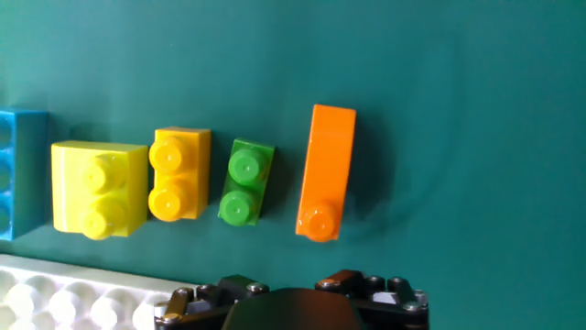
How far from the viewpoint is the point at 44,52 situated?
12.62 inches

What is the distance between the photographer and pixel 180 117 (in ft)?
1.077

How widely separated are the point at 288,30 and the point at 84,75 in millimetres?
163

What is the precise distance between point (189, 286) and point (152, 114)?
144 mm

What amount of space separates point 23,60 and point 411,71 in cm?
30.1

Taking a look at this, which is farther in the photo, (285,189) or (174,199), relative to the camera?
(285,189)

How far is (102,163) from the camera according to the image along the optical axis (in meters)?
0.279

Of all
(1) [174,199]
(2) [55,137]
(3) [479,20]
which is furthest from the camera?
(2) [55,137]

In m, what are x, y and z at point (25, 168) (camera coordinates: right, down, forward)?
(-0.203, -0.002, 0.310)

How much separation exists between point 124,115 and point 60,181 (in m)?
0.068

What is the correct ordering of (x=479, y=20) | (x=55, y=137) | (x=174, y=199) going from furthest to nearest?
(x=55, y=137) → (x=479, y=20) → (x=174, y=199)

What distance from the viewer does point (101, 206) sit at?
11.31 inches

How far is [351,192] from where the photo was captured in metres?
0.337

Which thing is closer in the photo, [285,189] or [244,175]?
[244,175]

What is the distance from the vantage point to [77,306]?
31.8 cm

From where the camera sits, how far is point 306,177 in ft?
0.972

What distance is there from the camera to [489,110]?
324mm

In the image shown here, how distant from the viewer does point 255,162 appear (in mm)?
293

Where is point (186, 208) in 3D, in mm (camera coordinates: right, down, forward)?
(-77, 26, 289)

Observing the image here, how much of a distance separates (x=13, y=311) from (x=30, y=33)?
0.218 m

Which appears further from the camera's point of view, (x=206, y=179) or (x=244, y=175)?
(x=206, y=179)

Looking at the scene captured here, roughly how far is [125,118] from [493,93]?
288 millimetres

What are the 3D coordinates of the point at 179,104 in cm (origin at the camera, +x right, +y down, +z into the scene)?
(-9.3, -5.2, 32.6)
